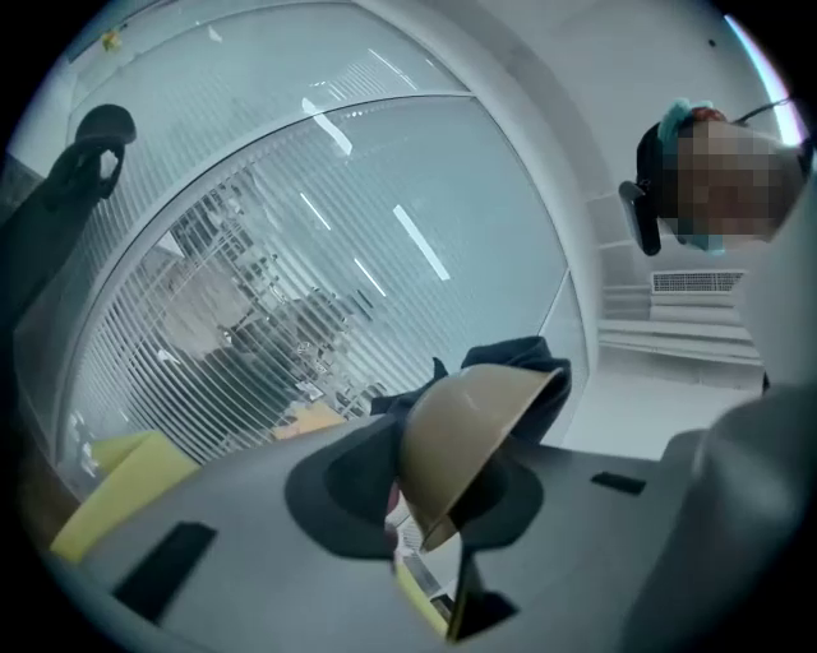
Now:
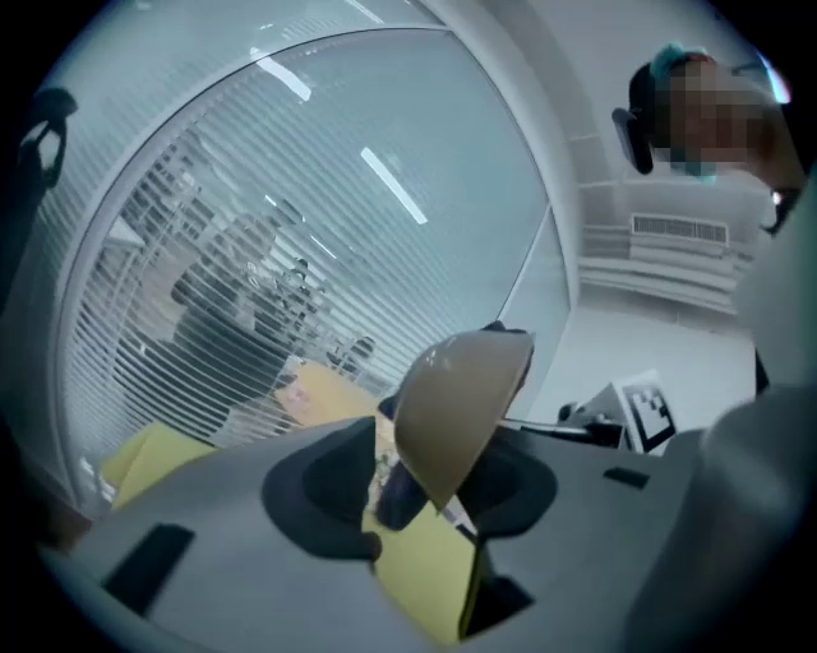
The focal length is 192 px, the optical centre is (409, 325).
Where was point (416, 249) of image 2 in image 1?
[436, 304]
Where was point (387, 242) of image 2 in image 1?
[408, 295]
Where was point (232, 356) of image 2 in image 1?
[246, 375]
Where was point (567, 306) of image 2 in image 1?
[586, 370]
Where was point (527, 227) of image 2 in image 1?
[551, 286]
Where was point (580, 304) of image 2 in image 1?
[599, 368]
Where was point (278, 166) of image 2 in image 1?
[318, 212]
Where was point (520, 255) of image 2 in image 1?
[541, 315]
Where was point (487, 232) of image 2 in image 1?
[508, 291]
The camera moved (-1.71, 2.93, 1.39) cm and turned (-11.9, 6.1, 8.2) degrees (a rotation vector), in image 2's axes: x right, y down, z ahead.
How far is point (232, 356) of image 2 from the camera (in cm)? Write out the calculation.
In image 1: (246, 375)
Lens distortion: too large to triangulate
Estimated depth ≈ 29.7 cm
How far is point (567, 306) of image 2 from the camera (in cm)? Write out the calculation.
In image 1: (586, 370)
Lens distortion: too large to triangulate
Estimated depth ≈ 139.0 cm
